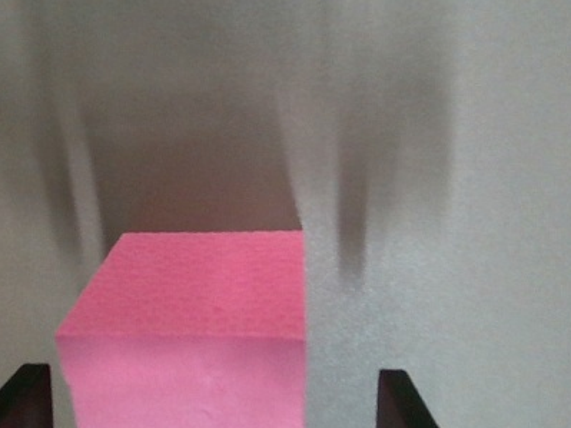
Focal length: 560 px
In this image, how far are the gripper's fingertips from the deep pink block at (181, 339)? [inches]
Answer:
1.8 inches
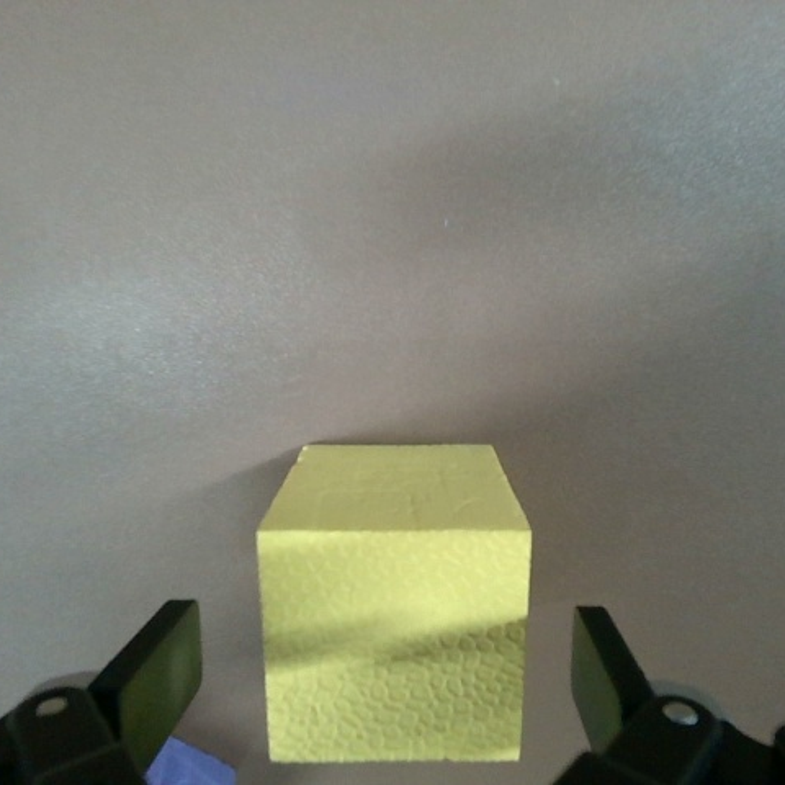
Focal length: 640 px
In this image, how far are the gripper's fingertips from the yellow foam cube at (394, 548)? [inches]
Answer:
1.5 inches
